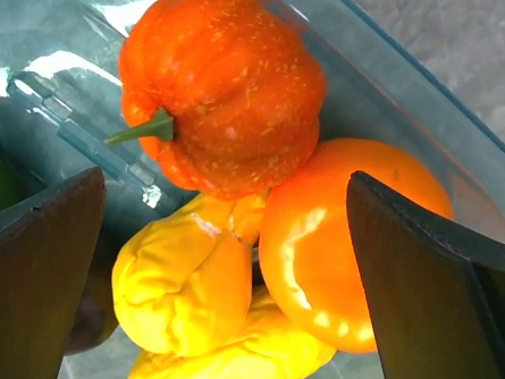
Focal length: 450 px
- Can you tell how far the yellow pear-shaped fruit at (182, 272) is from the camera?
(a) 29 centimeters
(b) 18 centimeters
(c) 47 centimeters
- (b)
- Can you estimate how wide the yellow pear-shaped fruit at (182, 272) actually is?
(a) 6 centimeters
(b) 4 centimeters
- (a)
